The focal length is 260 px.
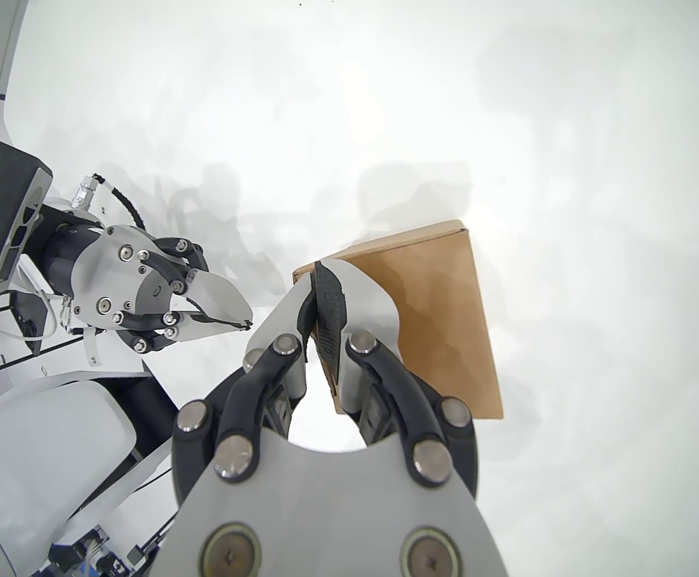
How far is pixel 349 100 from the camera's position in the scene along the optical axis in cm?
17.5

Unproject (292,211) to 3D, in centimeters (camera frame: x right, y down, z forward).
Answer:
(-3.7, -5.3, 21.2)

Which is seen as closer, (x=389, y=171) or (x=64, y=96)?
(x=389, y=171)

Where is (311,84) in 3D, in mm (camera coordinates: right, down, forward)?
(-19, -137, 182)

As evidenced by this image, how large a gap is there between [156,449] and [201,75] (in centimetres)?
62.7

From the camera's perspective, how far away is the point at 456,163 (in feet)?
0.523

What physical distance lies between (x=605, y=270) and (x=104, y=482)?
0.613 meters

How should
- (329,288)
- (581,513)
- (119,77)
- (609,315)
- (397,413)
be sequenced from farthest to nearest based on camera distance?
(119,77), (581,513), (609,315), (329,288), (397,413)

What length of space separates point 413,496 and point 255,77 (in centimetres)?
25.8

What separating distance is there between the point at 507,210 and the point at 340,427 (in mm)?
228

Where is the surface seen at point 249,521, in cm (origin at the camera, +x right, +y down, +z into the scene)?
(-1.6, 4.6, 4.7)

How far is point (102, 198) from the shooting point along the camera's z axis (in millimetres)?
296

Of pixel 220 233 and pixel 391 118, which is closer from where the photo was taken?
pixel 391 118

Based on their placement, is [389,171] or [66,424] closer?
[389,171]

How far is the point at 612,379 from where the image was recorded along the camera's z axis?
151mm

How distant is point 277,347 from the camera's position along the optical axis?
0.084 meters

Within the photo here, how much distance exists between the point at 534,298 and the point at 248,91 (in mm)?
255

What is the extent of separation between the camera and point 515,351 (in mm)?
171

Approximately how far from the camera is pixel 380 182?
0.180 m

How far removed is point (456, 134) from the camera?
156 mm

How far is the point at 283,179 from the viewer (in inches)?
8.19

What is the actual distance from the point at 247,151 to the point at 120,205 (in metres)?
0.189

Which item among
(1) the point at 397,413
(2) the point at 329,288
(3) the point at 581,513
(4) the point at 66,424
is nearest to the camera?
(1) the point at 397,413
